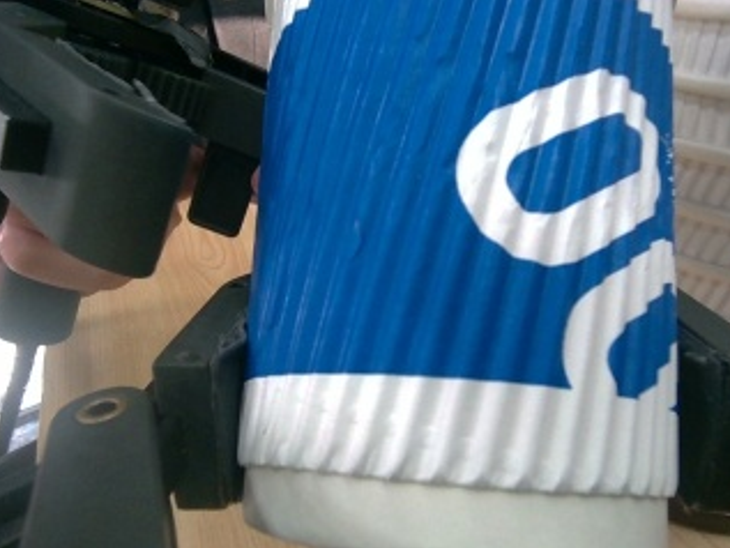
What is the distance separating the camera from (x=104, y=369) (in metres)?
0.26

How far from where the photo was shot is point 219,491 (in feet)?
0.23

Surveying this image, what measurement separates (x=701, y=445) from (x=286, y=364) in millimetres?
58

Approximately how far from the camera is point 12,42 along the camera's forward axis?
0.08m

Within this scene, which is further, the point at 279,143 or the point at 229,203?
the point at 229,203

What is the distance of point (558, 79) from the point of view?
55 mm

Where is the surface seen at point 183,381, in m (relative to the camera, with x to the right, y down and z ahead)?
(-0.023, 0.014, 0.066)

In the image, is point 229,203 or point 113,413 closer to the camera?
point 113,413

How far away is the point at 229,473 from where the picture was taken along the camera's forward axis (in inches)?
2.75

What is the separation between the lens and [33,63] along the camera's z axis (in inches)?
3.08

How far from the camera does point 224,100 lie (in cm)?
15.0

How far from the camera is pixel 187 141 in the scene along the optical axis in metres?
0.07

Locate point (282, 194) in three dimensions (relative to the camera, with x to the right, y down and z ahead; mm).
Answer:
(-11, -10, 65)

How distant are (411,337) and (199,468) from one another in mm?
36

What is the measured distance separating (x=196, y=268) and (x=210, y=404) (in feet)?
0.90

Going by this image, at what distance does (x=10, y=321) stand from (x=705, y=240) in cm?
21.0

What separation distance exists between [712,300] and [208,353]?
12.5 centimetres

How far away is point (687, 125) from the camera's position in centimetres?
11.2

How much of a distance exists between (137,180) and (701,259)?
0.13 metres

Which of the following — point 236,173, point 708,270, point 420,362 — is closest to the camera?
point 420,362

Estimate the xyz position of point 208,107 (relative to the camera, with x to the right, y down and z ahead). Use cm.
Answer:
(-4.6, -4.9, 15.1)

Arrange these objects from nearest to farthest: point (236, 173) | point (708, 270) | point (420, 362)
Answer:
point (420, 362) → point (708, 270) → point (236, 173)

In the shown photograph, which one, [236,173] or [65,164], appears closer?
[65,164]
